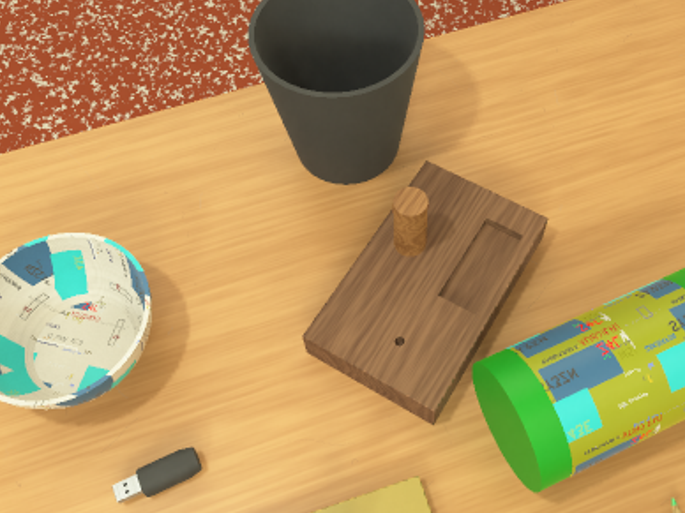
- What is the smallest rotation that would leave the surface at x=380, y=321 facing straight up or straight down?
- Around 0°
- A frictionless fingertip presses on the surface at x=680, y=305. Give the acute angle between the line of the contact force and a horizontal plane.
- Around 74°
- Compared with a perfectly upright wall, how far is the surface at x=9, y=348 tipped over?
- Around 28°
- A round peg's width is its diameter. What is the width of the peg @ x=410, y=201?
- Around 0.7 inches
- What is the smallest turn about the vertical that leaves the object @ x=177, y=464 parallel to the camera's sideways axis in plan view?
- Around 24°
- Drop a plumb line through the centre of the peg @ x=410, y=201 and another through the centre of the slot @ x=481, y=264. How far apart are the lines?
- Around 1.5 inches
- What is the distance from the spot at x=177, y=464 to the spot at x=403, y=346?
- Around 4.6 inches
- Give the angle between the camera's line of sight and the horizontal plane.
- Around 61°
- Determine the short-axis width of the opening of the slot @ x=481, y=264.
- Around 0.8 inches
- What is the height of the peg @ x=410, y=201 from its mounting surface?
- Around 1.6 inches
